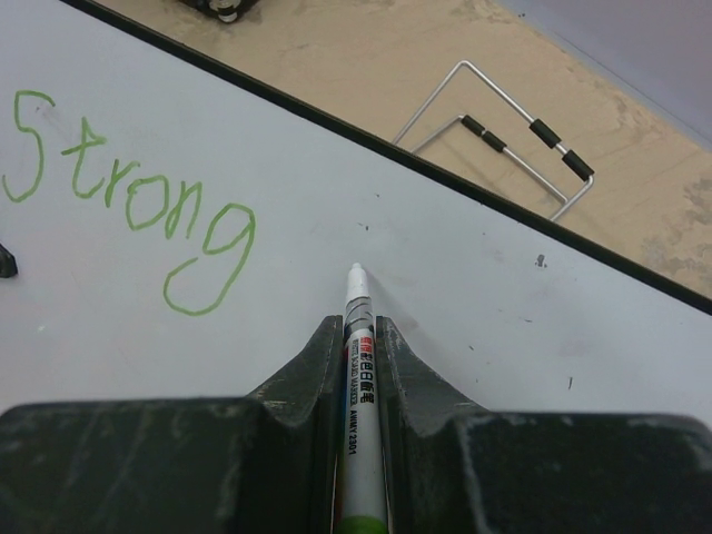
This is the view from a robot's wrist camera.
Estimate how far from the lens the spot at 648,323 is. Approximately 16.5 cm.
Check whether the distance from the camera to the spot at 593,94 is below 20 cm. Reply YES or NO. NO.
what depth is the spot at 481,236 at Depth: 16.8 cm.
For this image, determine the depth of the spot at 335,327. The spot at 335,327 sits about 13.1 cm away.
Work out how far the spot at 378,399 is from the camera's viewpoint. Maybe 10.4 cm.
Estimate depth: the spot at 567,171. Estimated at 44.6 cm.
